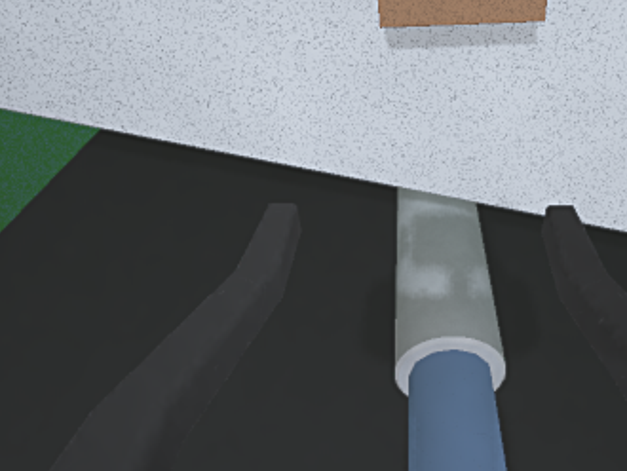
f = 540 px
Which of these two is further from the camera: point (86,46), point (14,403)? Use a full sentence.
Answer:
As for point (86,46) and point (14,403), the farther away is point (14,403).
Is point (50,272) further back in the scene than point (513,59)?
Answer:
yes
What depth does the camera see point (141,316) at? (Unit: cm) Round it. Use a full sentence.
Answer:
The range from the camera to point (141,316) is 70 cm.
